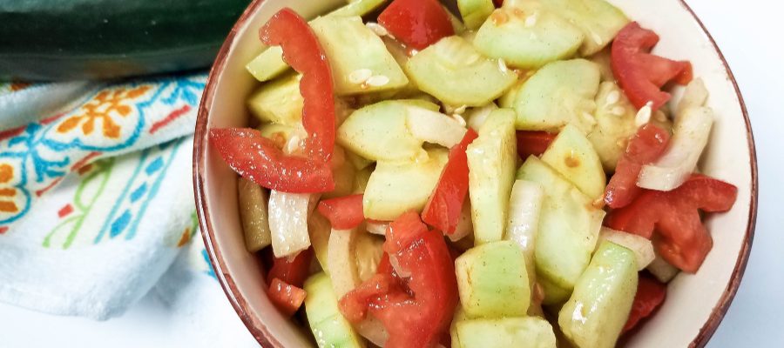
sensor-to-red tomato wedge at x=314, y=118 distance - 27cm.
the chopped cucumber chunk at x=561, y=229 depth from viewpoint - 27cm.
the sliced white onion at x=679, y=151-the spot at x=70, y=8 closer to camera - The sliced white onion at x=679, y=151.
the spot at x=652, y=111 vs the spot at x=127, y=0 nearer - The spot at x=652, y=111.
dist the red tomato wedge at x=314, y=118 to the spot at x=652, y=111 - 10cm.
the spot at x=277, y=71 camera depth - 28cm.
